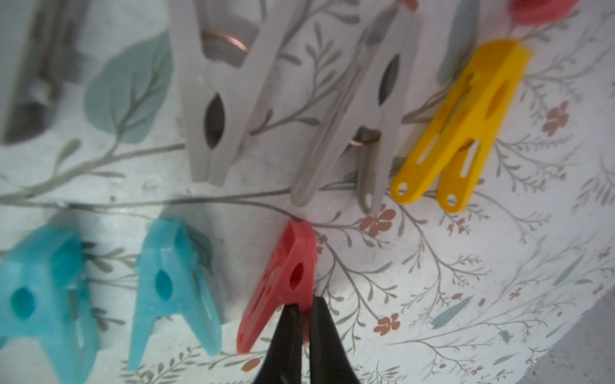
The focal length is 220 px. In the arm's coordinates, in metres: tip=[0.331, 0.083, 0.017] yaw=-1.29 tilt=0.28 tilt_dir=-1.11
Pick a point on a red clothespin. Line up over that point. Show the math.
Red clothespin: at (289, 275)
Where the gripper would land: (302, 299)
Offset right in the image ≈ -0.009 m
Offset up in the image ≈ 0.027 m
Image right, in the arm's axes = (cos(yaw), sin(yaw)) = (cos(-1.29), sin(-1.29)) = (0.277, -0.961)
Image up, in the arm's axes = (-sin(yaw), cos(yaw)) = (0.961, 0.277)
Move = offset right * image right + offset up * image up = -0.009 * (0.277, -0.961) + 0.027 * (0.961, 0.277) = (0.023, 0.016) m
New position = tip + move = (0.331, 0.083) + (0.023, 0.016) = (0.354, 0.099) m
Distance to move = sqrt(0.023^2 + 0.016^2) = 0.028 m
Lined up already (within 0.02 m)? 0.028 >= 0.02, so no
